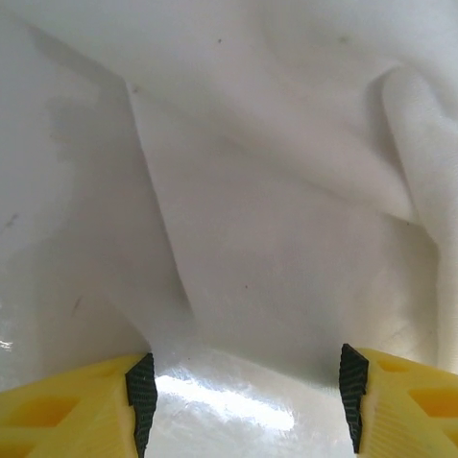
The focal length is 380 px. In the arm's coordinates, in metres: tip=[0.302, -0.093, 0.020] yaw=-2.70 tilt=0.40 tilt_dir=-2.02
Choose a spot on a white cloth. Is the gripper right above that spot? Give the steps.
White cloth: pixel (346, 146)
Going straight down, the gripper lands at: (240, 357)
Offset right in the image: about 0.027 m
Offset up in the image: about 0.053 m
Image right, in the arm's axes = (cos(yaw), sin(yaw)) = (cos(-2.70), sin(-2.70)) = (-0.904, -0.427)
Image up, in the arm's axes = (-sin(yaw), cos(yaw)) = (0.427, -0.904)
Move = offset right * image right + offset up * image up = 0.027 * (-0.904, -0.427) + 0.053 * (0.427, -0.904) = (-0.002, -0.059) m
New position = tip + move = (0.302, -0.093) + (-0.002, -0.059) = (0.300, -0.152) m
Length of the move = sqrt((-0.002)^2 + (-0.059)^2) = 0.059 m
Lined up (within 0.02 m)? 0.059 >= 0.02, so no
